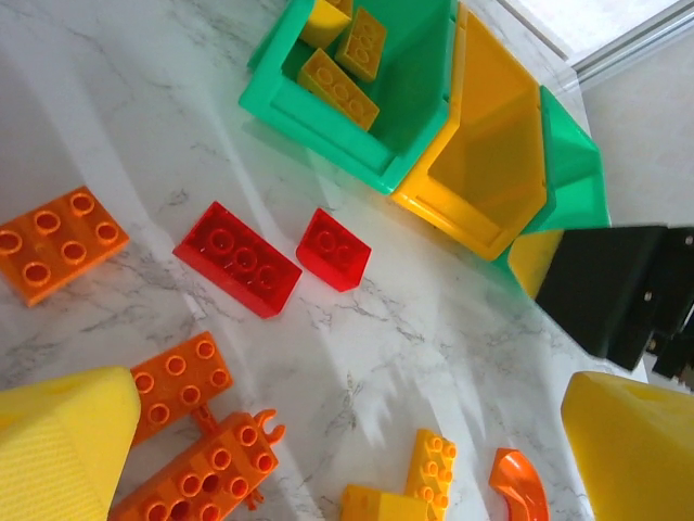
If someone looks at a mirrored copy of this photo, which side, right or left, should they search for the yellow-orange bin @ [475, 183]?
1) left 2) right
1
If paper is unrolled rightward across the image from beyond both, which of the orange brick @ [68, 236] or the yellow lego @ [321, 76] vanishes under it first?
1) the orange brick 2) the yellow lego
1
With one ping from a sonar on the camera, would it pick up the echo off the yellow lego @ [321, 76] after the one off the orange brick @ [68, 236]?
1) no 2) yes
2
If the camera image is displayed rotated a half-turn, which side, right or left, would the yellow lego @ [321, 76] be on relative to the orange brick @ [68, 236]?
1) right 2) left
2
